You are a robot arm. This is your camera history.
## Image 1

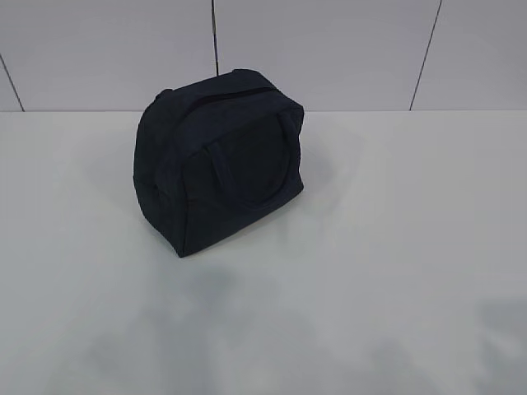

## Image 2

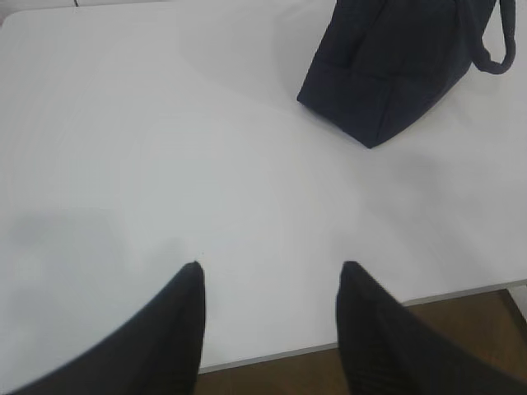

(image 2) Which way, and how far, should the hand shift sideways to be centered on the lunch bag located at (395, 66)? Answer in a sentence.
In the left-right direction, the lunch bag located at (395, 66) is displaced from the claw by 13.9 centimeters right.
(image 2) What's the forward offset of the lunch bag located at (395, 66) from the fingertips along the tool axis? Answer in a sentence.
The lunch bag located at (395, 66) lies ahead of the gripper tips, along the gripper axis, by 35.9 centimeters.
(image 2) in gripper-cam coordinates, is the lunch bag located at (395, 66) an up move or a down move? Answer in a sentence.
In image space, the end effector points at the lunch bag located at (395, 66) after moving up.
